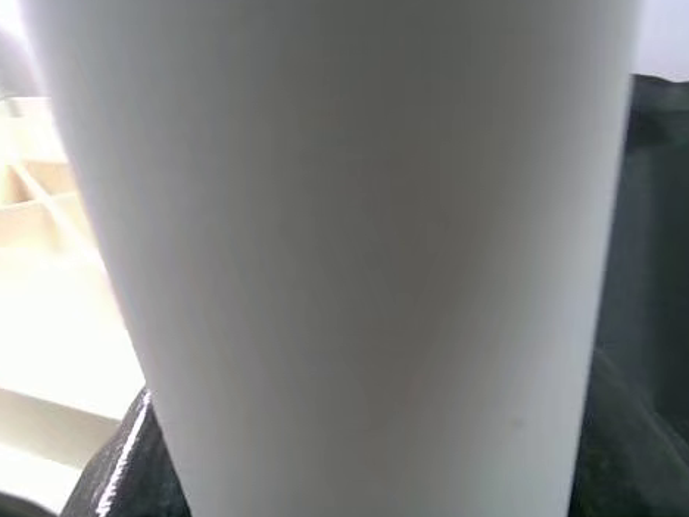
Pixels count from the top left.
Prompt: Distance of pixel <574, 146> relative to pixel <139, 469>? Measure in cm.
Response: approx 5cm

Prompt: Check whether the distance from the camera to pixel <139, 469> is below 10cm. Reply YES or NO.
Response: YES

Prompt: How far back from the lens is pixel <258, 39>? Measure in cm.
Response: Maybe 4cm.

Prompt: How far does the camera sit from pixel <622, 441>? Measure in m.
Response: It's 0.06m away.

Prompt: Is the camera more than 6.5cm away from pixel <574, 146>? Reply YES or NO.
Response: NO

